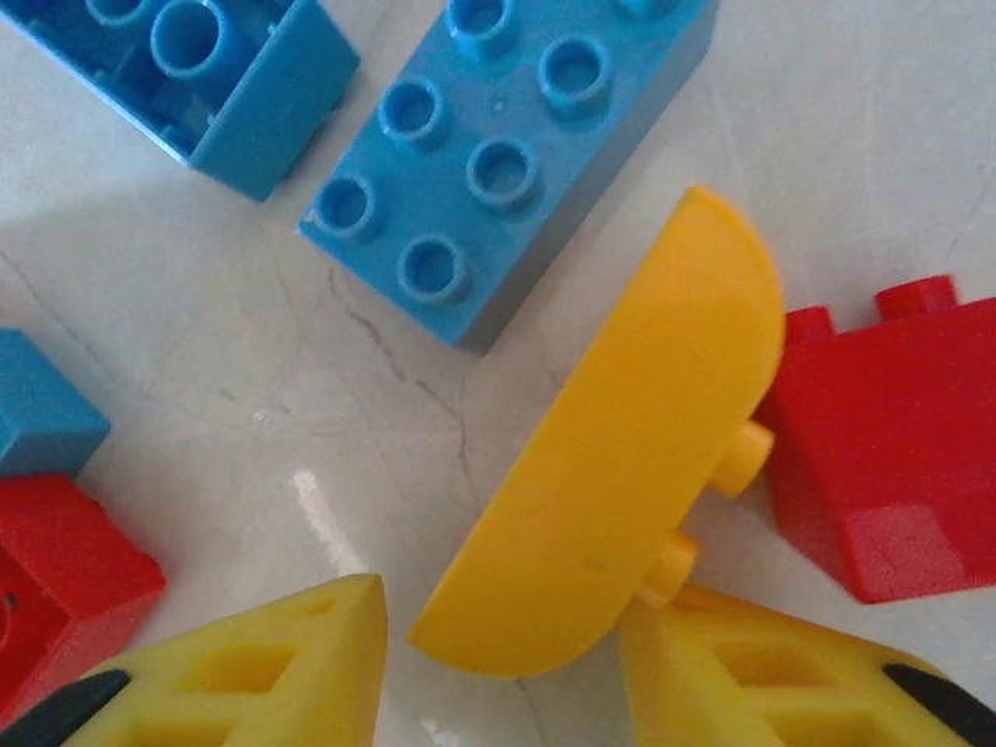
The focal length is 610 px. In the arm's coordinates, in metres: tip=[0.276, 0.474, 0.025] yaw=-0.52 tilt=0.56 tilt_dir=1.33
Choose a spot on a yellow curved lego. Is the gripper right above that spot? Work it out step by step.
Yellow curved lego: pixel (623, 467)
Going straight down, the gripper lands at: (500, 606)
Offset right in the picture ~ 0.018 m
Offset up in the picture ~ 0.023 m
Picture right, in the arm's axes = (cos(yaw), sin(yaw)) = (cos(-0.52), sin(-0.52)) = (0.868, -0.497)
Picture up, in the arm's axes = (-sin(yaw), cos(yaw)) = (0.497, 0.868)
Move = offset right * picture right + offset up * picture up = 0.018 * (0.868, -0.497) + 0.023 * (0.497, 0.868) = (0.027, 0.011) m
New position = tip + move = (0.276, 0.474) + (0.027, 0.011) = (0.303, 0.485) m
Length of the move = sqrt(0.027**2 + 0.011**2) = 0.029 m
Lined up (within 0.02 m)? 0.029 >= 0.02, so no
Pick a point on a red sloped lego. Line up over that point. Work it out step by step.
Red sloped lego: pixel (887, 452)
Going straight down, the gripper lands at: (500, 606)
Offset right in the picture ~ 0.046 m
Offset up in the picture ~ 0.024 m
Picture right, in the arm's axes = (cos(yaw), sin(yaw)) = (cos(-0.52), sin(-0.52)) = (0.868, -0.497)
Picture up, in the arm's axes = (-sin(yaw), cos(yaw)) = (0.497, 0.868)
Move = offset right * picture right + offset up * picture up = 0.046 * (0.868, -0.497) + 0.024 * (0.497, 0.868) = (0.052, -0.002) m
New position = tip + move = (0.276, 0.474) + (0.052, -0.002) = (0.328, 0.472) m
Length of the move = sqrt(0.052**2 + (-0.002)**2) = 0.052 m
Lined up before the move (within 0.02 m)? 0.052 >= 0.02, so no
